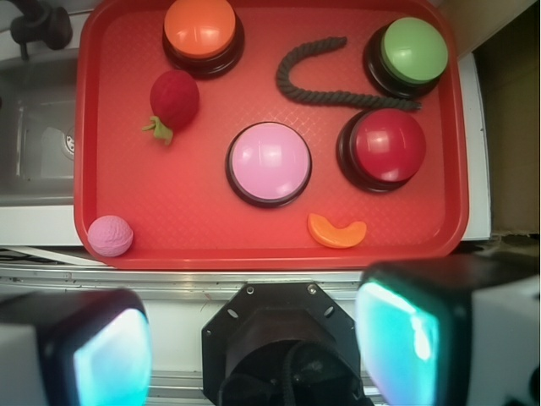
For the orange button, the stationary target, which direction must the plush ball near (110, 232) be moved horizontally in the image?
right
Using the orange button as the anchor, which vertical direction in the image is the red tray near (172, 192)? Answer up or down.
down
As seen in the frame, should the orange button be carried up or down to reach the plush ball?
down
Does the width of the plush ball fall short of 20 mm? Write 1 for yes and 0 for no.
0
